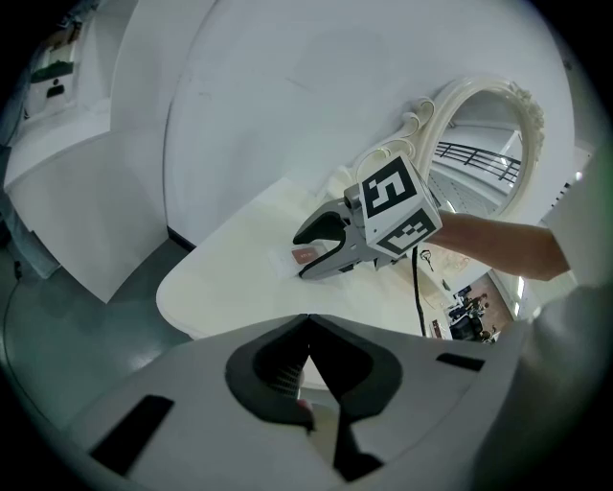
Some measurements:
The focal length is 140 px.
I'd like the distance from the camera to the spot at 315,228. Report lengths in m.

0.24 m.

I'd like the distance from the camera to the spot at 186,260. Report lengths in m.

0.14 m.

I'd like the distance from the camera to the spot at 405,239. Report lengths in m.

0.12 m.

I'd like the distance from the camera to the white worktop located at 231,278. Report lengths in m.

0.16 m.

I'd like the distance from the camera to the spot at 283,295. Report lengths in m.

0.19 m.

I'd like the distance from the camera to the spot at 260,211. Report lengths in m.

0.27 m.

